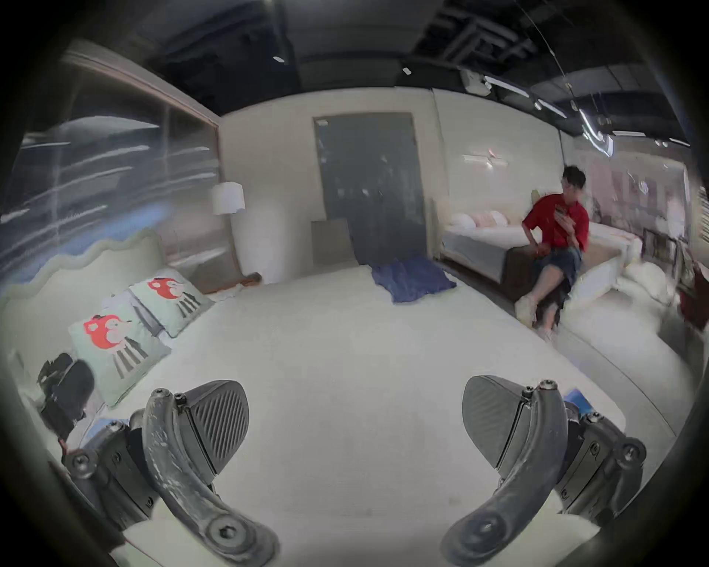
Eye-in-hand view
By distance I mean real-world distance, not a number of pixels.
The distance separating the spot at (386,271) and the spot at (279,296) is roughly 0.60 metres.
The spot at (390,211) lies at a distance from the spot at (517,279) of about 1.94 metres.
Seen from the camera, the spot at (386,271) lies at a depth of 1.13 metres.
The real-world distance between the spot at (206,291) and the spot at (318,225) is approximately 1.38 metres.
